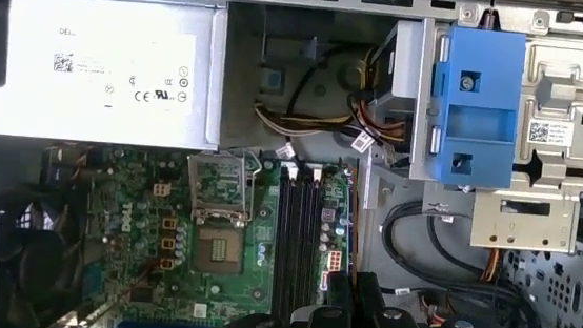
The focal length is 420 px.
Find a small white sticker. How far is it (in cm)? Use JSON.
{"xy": [553, 132], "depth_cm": 22.8}
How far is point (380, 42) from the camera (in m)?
0.337
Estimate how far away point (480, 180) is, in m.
0.221
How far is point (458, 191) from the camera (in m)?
0.333
